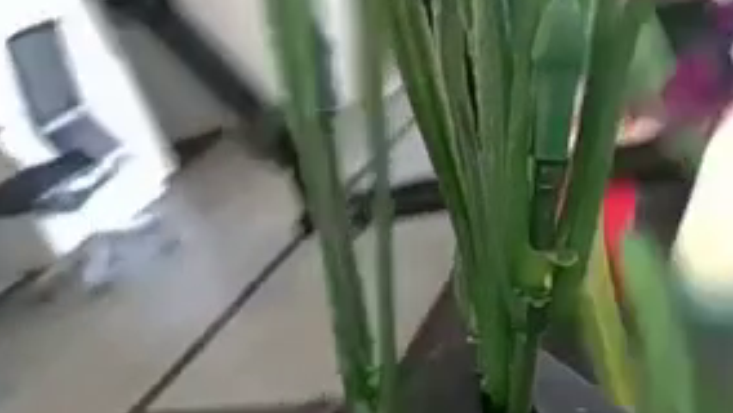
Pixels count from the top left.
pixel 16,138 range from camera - 3.941m
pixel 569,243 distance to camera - 0.094m
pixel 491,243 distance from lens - 0.095m
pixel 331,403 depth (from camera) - 0.597m
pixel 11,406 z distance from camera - 3.132m
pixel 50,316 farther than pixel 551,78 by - 3.768m
